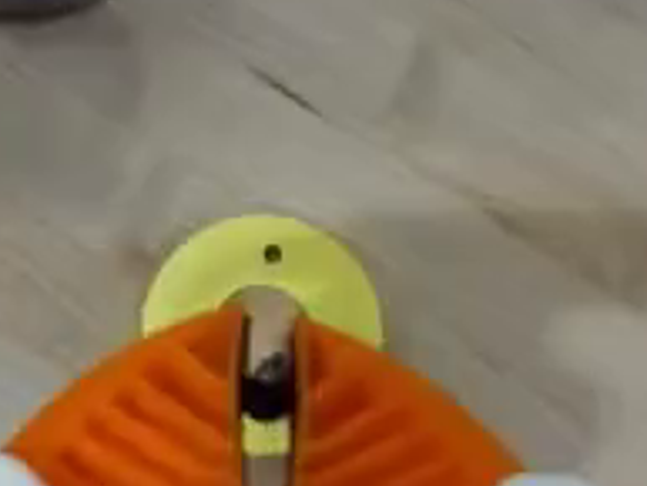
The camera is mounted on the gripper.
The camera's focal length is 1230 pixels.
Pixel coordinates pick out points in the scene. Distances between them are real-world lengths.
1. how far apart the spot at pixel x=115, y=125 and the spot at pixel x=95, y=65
~2.4 cm
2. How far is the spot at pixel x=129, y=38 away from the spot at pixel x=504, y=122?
~14.7 cm
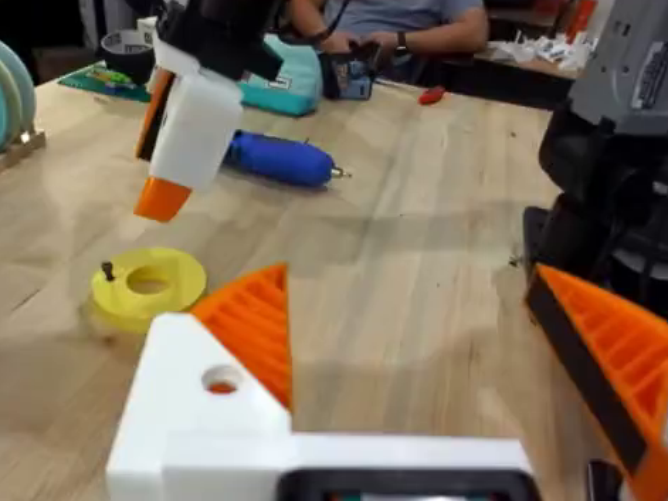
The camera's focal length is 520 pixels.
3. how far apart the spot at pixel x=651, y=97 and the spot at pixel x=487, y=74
~149.1 cm
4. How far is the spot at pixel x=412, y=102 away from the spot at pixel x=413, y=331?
~55.8 cm
